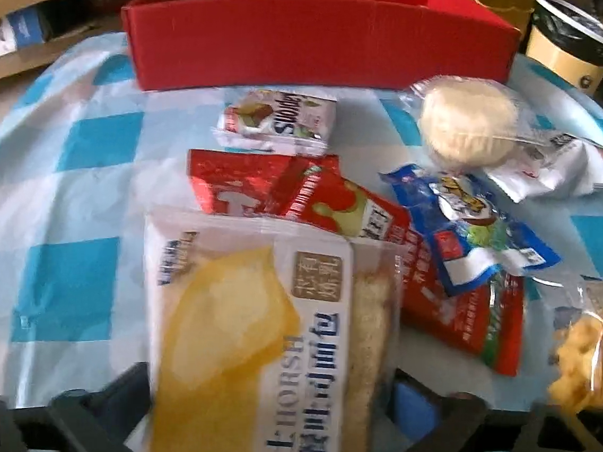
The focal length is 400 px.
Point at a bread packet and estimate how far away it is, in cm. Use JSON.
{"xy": [273, 320], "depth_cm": 12.9}
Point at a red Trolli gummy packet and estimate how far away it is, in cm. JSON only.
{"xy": [229, 183], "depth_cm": 17.5}
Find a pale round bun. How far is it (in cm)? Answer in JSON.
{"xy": [468, 119], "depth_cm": 18.6}
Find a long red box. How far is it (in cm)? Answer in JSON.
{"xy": [226, 23], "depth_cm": 21.9}
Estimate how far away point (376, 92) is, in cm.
25.9
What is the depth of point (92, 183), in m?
0.207
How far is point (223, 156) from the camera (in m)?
0.187
